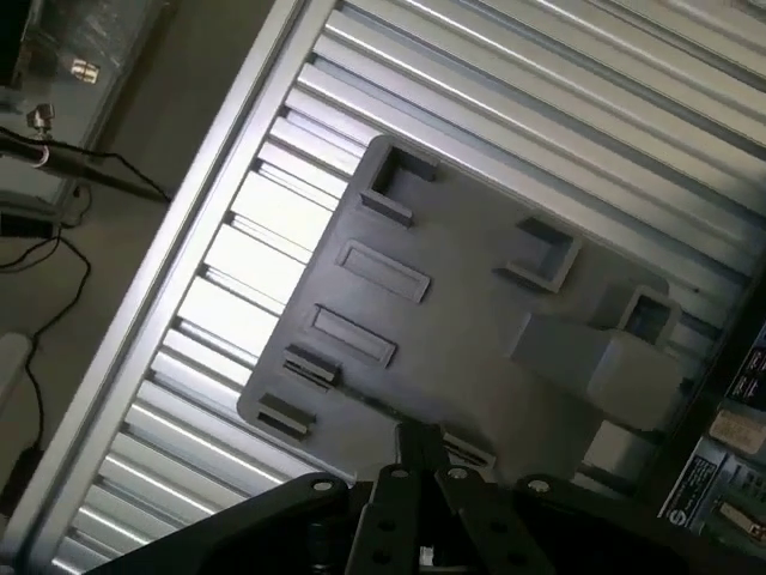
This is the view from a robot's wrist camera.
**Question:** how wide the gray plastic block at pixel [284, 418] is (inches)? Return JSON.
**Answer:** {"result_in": 0.7}

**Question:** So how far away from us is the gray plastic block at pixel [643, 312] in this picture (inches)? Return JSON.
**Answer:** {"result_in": 11.1}

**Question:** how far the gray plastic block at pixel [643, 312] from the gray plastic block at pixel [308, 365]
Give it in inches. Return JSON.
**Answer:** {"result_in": 8.0}

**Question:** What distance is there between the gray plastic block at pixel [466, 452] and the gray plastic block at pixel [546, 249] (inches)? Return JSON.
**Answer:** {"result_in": 5.4}

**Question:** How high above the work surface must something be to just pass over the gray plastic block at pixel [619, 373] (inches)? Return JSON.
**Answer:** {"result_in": 5.7}

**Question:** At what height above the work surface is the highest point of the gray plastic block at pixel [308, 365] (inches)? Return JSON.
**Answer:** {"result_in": 1.4}

